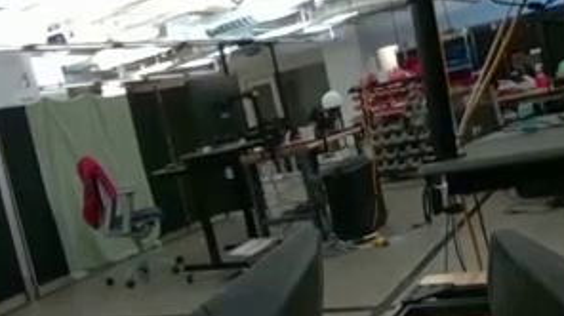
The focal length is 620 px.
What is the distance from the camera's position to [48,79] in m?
5.516

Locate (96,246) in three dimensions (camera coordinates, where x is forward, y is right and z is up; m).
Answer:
(5.307, -1.514, -0.730)

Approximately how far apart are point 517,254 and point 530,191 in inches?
44.51

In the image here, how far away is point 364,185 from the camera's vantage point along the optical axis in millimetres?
4709

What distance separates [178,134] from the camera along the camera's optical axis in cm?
531.3

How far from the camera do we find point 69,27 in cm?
559.5

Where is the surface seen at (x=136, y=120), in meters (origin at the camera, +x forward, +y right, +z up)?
(5.410, -1.218, 0.319)

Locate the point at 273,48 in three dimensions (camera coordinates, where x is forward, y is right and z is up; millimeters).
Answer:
(5543, -60, 980)

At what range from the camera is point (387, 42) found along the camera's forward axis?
538.2 cm

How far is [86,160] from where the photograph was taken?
5301mm

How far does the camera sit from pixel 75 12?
5.588 m

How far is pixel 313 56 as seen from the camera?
534.2 centimetres

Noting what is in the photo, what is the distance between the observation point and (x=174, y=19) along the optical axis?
5718mm
